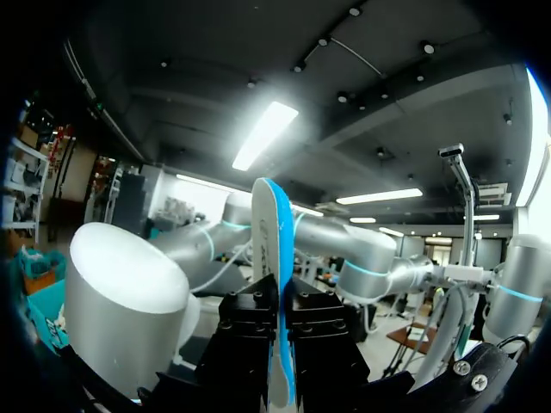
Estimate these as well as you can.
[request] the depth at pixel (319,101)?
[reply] 2.07m
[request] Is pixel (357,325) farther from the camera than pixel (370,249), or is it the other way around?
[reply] pixel (357,325)
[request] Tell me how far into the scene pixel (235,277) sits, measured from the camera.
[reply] 1.82m
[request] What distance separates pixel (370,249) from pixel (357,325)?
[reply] 1.91m
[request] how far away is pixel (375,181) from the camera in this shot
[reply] 3.40m
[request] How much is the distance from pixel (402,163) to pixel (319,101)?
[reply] 1.90m
